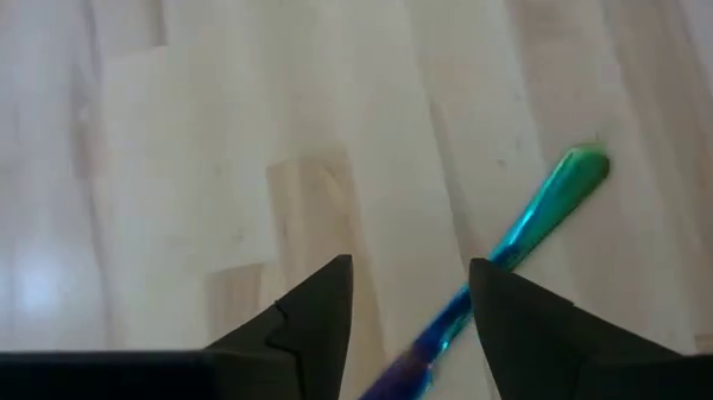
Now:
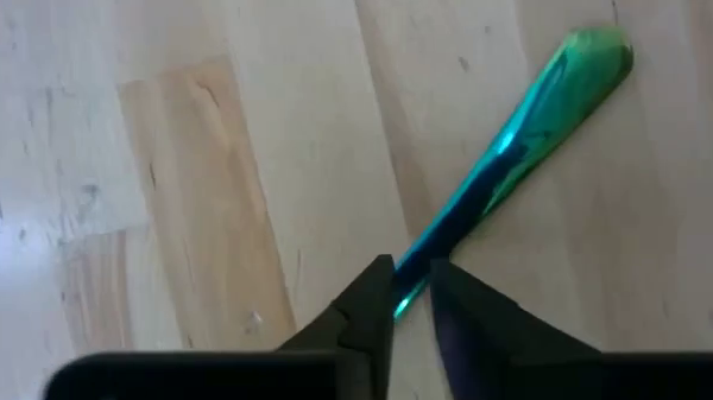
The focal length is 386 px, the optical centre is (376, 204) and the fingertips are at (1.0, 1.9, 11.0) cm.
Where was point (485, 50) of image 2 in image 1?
[516, 155]
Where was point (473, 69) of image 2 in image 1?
[508, 167]
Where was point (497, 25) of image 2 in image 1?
[524, 140]
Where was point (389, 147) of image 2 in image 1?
[452, 213]
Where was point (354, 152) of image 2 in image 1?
[428, 216]
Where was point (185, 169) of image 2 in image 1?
[309, 223]
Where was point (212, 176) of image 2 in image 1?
[328, 229]
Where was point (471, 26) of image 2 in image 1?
[506, 139]
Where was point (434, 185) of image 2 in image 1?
[481, 240]
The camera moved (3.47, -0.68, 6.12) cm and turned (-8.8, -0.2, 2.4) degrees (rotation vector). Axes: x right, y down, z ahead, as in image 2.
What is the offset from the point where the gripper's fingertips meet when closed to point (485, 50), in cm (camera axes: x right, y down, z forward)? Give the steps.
Same point in image 1: (516, 155)
Lens distortion: small
Corrected for the turn = (516, 155) rotated by (8.8, 0.2, -2.4) degrees = (519, 87)
Shift in y = 87 - 50 = 37 px
Pixels from centre = 87 - 204 = -117 px
Depth = (focal length × move down - pixels from centre × move ahead) / shift = (386 × (-0.68) - (-117) × 6.12) / 37 = (-262.48 - (-716.04)) / 37 = 453.56 / 37 = 12.3 cm
Right of the camera = (x - centre x) × depth / focal length = (485 - 376) × 12.3 / 386 = 3.5 cm
Down from the camera = (y - centre y) × depth / focal length = (50 - 204) × 12.3 / 386 = -4.9 cm
Offset = (right, down, depth) - fingertips = (3.5, -4.9, 12.3) - (1.0, 1.9, 11.0) = (2.5, -6.8, 1.3) cm
If I closed now, would that point be between the fingertips? no
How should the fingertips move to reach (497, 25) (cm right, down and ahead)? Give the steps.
Same point in image 1: (524, 140)
Lens distortion: small
Corrected for the turn = (524, 140) rotated by (8.8, 0.2, -2.4) degrees = (527, 70)
Shift in y = 70 - 25 = 45 px
Pixels from centre = 70 - 204 = -134 px
Depth = (focal length × move down - pixels from centre × move ahead) / shift = (386 × (-0.68) - (-134) × 6.12) / 45 = (-262.48 - (-820.08)) / 45 = 557.6 / 45 = 12.4 cm
Right of the camera = (x - centre x) × depth / focal length = (497 - 376) × 12.4 / 386 = 3.9 cm
Down from the camera = (y - centre y) × depth / focal length = (25 - 204) × 12.4 / 386 = -5.8 cm
Offset = (right, down, depth) - fingertips = (3.9, -5.8, 12.4) - (1.0, 1.9, 11.0) = (2.9, -7.7, 1.4) cm
If I closed now, would that point be between the fingertips? no
